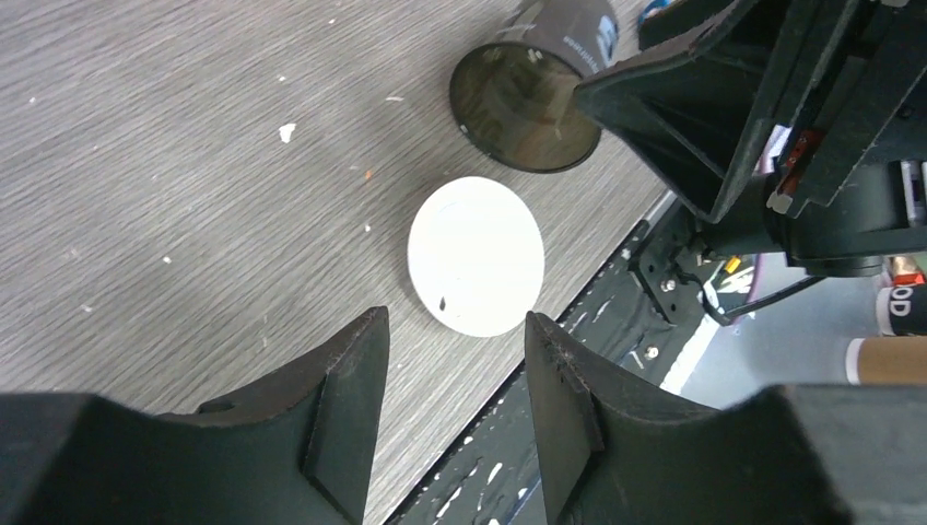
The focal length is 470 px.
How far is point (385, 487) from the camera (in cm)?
25.5
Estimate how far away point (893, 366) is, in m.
0.51
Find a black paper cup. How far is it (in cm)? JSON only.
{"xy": [509, 90], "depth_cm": 28.3}
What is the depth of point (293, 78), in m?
0.24
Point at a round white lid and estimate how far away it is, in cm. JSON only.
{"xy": [474, 235], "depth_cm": 29.0}
